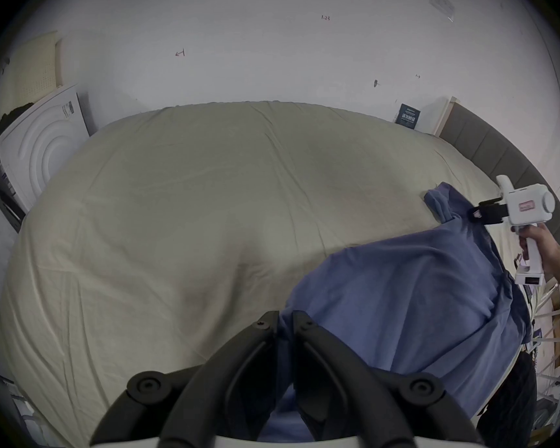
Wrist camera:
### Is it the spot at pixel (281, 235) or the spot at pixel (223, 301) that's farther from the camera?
The spot at pixel (281, 235).

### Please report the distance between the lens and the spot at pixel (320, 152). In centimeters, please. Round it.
Approximately 39 centimetres.

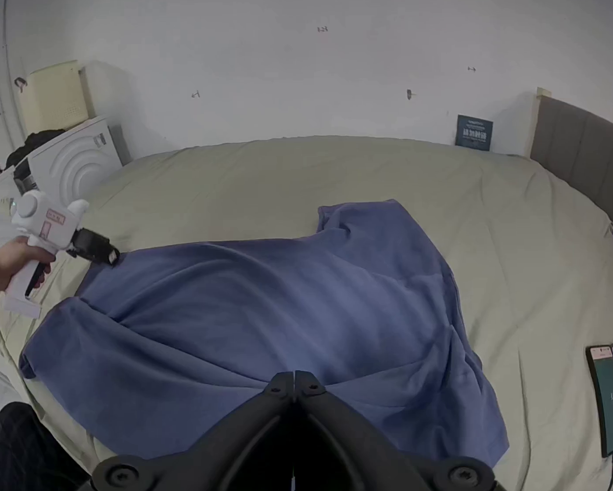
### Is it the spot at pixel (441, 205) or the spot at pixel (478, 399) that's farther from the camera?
The spot at pixel (441, 205).

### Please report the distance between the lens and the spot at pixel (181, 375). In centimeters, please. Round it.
Approximately 20 centimetres.

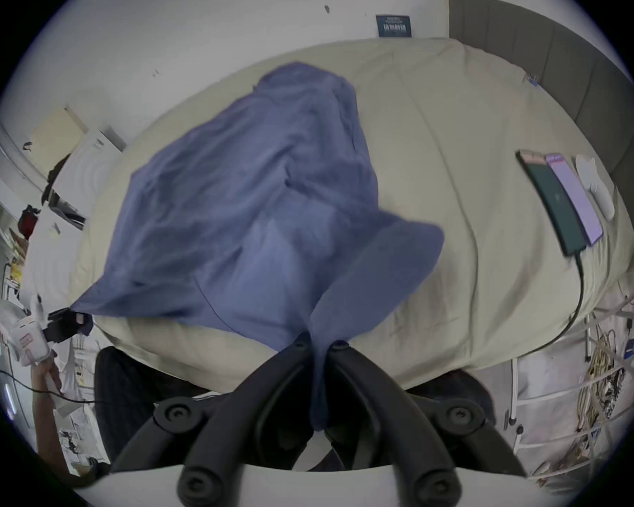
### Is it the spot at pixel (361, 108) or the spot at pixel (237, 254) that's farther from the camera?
The spot at pixel (361, 108).

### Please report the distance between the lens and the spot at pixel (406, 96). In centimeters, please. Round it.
Approximately 25 centimetres.

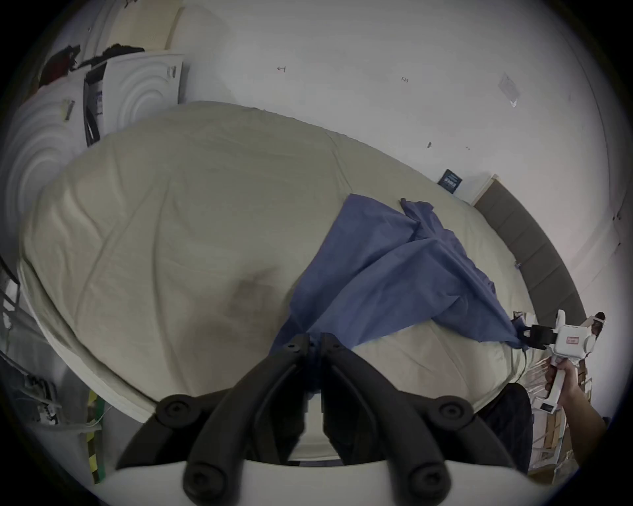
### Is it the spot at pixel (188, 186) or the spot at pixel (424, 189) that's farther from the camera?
The spot at pixel (424, 189).

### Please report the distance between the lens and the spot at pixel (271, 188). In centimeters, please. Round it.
Approximately 31 centimetres.

